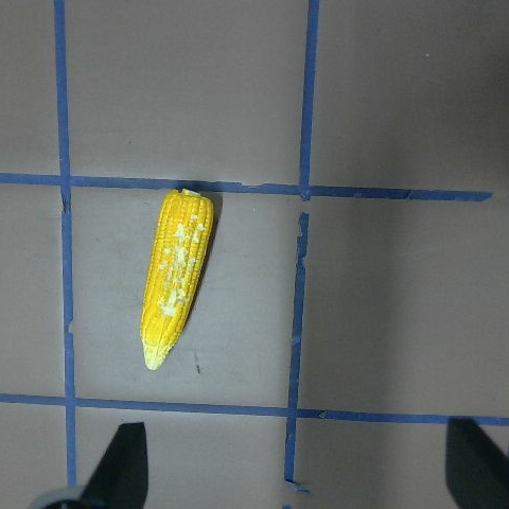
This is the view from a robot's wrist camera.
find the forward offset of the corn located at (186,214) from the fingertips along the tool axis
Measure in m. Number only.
0.30
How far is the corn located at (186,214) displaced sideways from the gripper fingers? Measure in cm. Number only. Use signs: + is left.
+8
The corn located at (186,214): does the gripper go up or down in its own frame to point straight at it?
up
